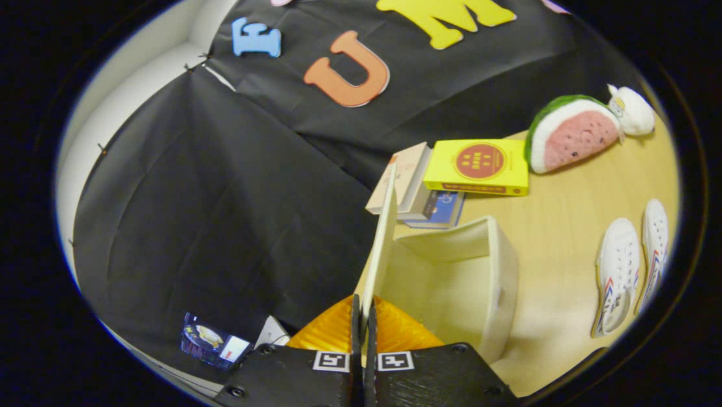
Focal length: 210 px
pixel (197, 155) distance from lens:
28 inches
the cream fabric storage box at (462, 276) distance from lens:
15 inches
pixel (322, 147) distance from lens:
41 inches
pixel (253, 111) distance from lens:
34 inches
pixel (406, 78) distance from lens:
23 inches
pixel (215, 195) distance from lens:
30 inches
